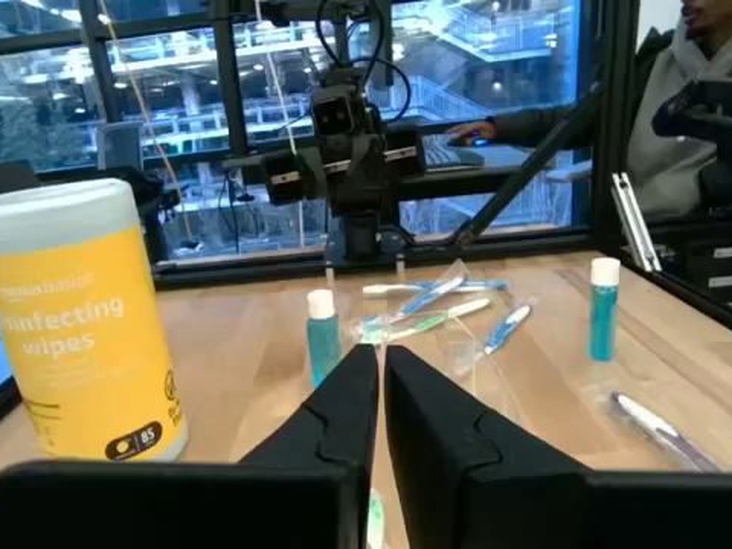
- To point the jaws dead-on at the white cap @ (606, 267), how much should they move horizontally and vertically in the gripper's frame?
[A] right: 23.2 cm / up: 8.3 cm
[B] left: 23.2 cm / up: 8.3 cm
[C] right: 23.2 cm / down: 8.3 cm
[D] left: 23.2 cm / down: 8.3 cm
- C
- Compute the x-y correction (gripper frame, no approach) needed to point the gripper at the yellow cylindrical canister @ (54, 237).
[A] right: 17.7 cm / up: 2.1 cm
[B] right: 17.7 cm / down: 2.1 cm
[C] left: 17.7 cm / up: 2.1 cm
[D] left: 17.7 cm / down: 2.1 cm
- D
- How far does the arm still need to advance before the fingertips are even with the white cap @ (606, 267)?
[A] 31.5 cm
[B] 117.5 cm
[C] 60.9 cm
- A
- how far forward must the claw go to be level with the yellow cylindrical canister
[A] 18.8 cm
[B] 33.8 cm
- A
